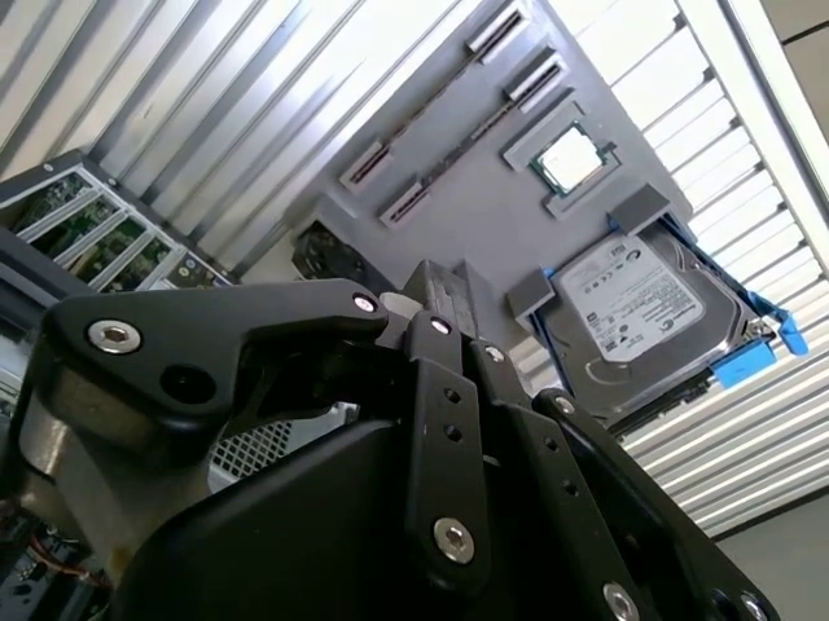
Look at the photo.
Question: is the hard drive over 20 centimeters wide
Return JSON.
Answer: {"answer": false}

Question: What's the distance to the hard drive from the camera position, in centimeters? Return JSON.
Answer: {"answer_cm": 29.5}

